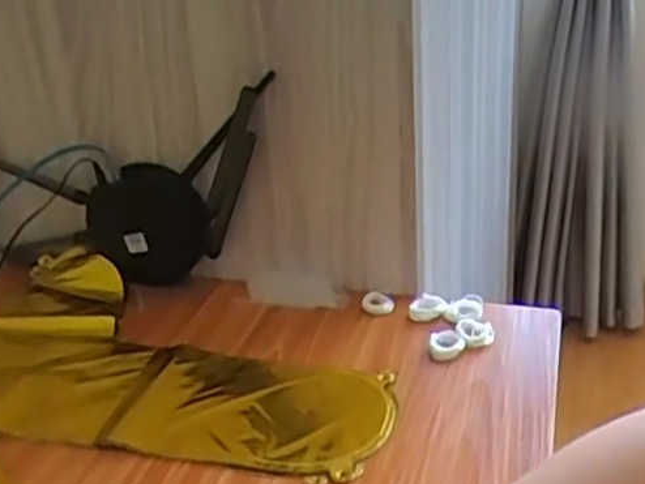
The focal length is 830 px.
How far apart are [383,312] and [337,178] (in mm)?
125

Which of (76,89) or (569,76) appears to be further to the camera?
(569,76)

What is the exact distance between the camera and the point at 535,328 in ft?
2.340

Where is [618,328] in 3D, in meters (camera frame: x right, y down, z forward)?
(0.731, 0.213, 2.037)

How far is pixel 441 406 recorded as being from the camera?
61.0 cm

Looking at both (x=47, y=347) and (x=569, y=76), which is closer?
(x=47, y=347)

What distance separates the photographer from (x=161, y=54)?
727 mm

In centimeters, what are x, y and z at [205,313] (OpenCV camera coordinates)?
(-10.1, 6.2, 72.2)

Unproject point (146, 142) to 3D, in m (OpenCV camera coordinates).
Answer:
(-0.164, -0.093, 0.782)

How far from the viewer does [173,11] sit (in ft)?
2.300

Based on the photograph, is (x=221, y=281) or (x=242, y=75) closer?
(x=242, y=75)

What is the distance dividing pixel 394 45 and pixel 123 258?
0.328 metres

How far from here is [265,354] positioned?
0.682 m

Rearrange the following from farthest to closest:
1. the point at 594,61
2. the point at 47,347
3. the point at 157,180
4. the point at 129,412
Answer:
the point at 594,61 → the point at 157,180 → the point at 47,347 → the point at 129,412

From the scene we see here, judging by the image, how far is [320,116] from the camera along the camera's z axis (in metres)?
0.711

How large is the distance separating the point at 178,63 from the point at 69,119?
13.3 cm

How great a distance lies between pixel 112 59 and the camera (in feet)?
2.442

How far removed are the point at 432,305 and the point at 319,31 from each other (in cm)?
25.2

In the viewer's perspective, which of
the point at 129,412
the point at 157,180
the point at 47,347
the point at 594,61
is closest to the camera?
the point at 129,412

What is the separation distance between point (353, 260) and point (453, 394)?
0.180m

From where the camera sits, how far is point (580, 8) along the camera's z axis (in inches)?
78.23

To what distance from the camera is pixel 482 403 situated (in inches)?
24.10

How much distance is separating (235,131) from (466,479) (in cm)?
35.1
